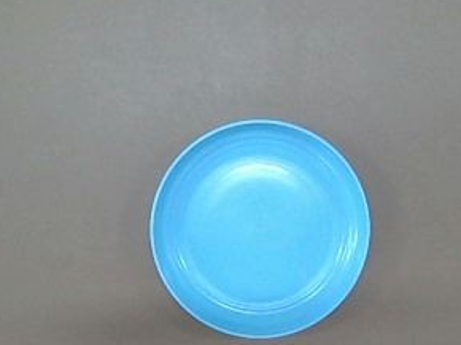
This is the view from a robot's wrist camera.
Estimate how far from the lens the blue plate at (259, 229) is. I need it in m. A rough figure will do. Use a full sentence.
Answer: In this image, the depth of the blue plate at (259, 229) is roughly 0.57 metres.
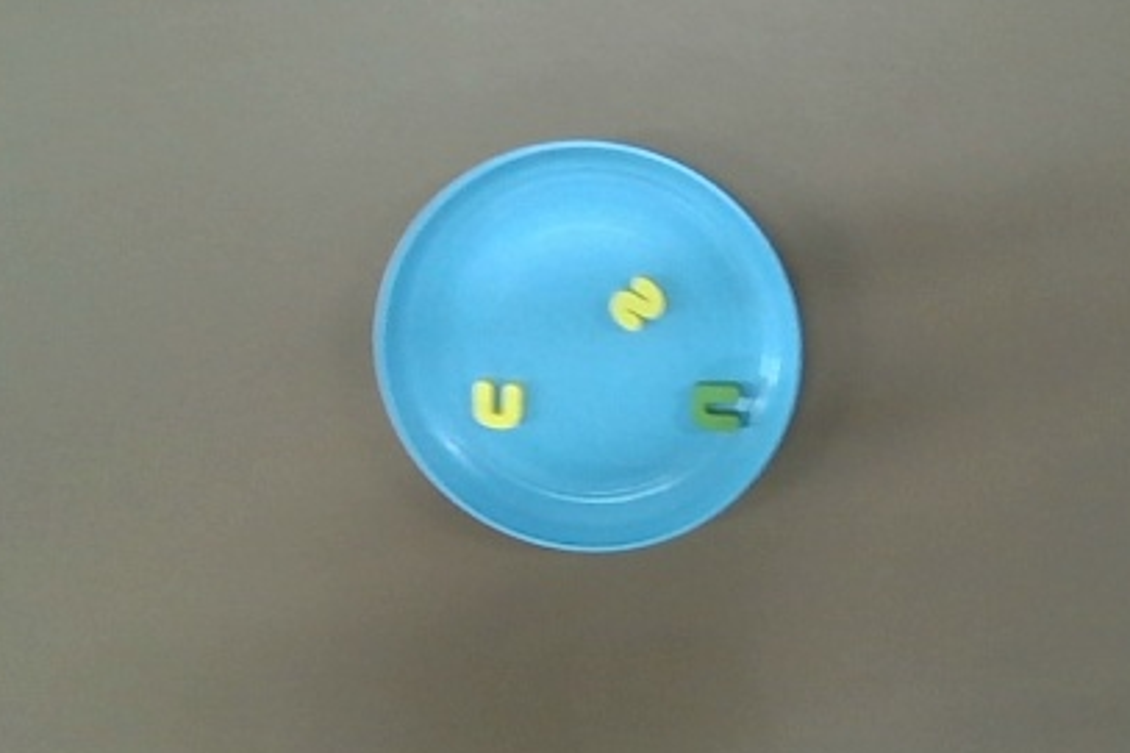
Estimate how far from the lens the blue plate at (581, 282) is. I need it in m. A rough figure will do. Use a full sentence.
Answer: In this image, the depth of the blue plate at (581, 282) is roughly 0.51 metres.
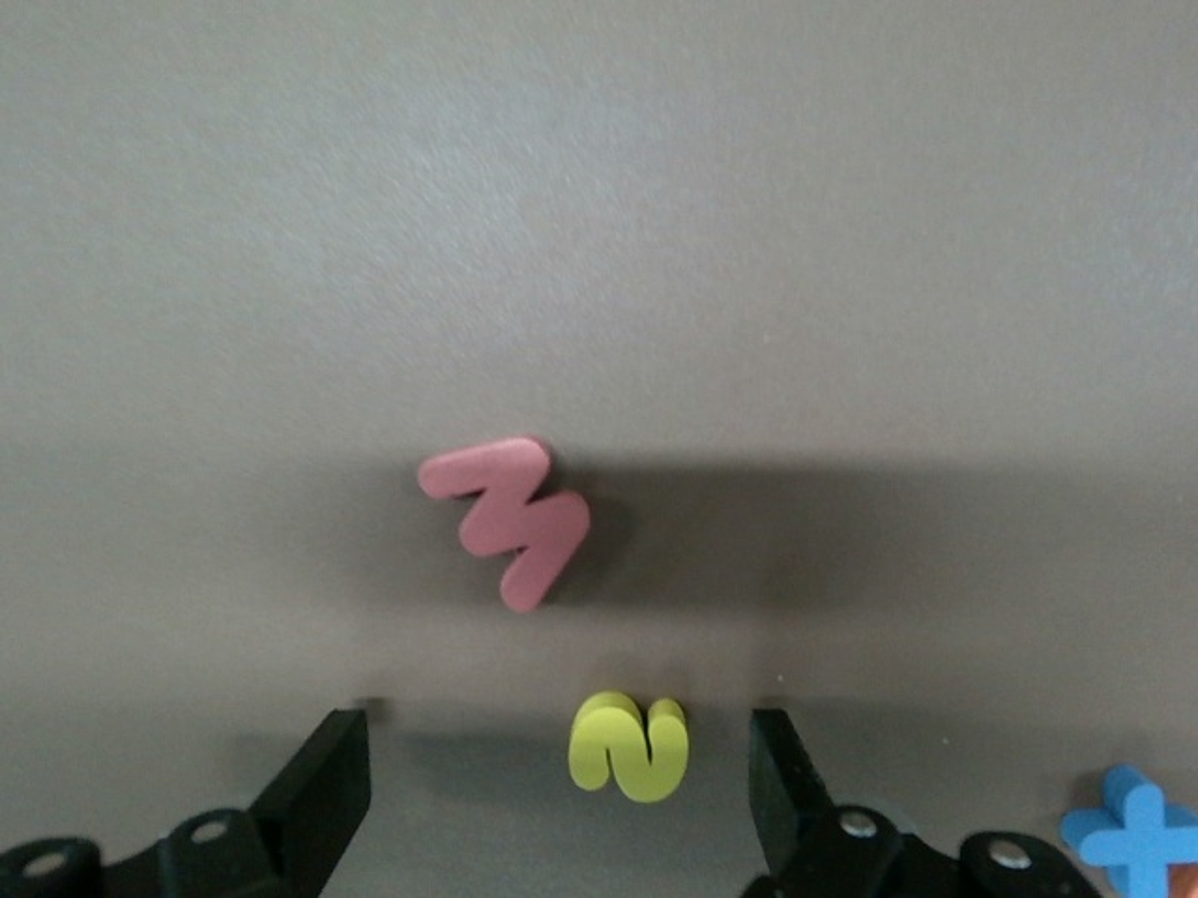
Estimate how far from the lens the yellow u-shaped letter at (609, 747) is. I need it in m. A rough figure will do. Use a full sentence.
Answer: In this image, the depth of the yellow u-shaped letter at (609, 747) is roughly 0.15 metres.
